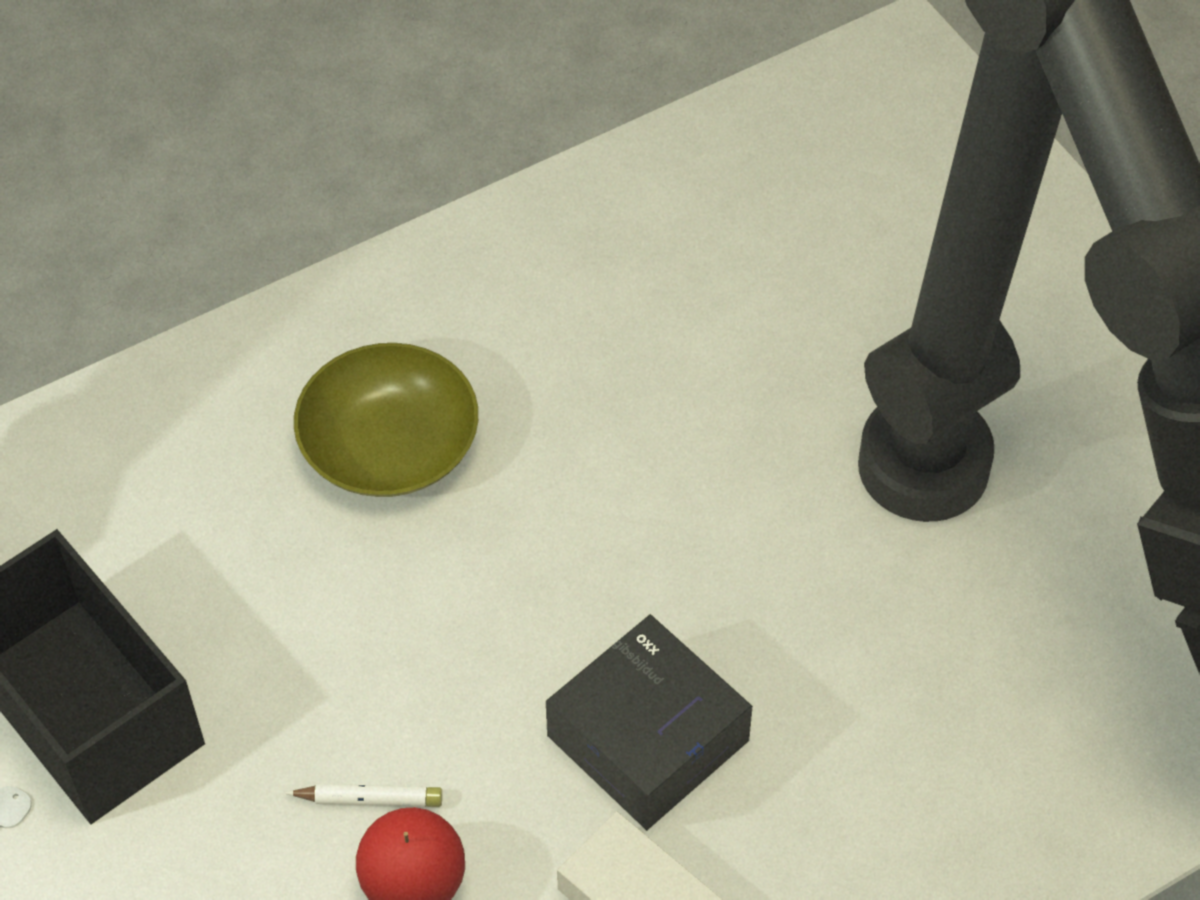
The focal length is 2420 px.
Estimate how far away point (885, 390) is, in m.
1.551
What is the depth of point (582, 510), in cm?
163.1
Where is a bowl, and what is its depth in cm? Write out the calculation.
Position in the image: (386, 419)
Edge pixels: (294, 419), (478, 419)
Span in pixels = 478 - 294 = 184 px
Actual span ~ 12.5 cm
Depth = focal length * actual span / span in pixels = 2420 * 12.5 / 184 = 164.4 cm
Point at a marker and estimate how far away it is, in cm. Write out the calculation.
Position in the image: (371, 795)
Edge pixels: (286, 793), (441, 797)
Span in pixels = sqrt((441 - 286)**2 + (797 - 793)**2) = 155 px
Actual span ~ 9.7 cm
Depth = focal length * actual span / span in pixels = 2420 * 9.7 / 155 = 151.4 cm
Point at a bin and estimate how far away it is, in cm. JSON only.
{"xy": [87, 681], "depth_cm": 155.6}
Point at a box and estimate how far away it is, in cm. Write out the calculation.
Position in the image: (648, 721)
Edge pixels: (590, 664), (707, 776)
Span in pixels = sqrt((707 - 590)**2 + (776 - 664)**2) = 162 px
Actual span ~ 10.0 cm
Depth = focal length * actual span / span in pixels = 2420 * 10.0 / 162 = 149.4 cm
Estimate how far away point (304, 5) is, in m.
3.040
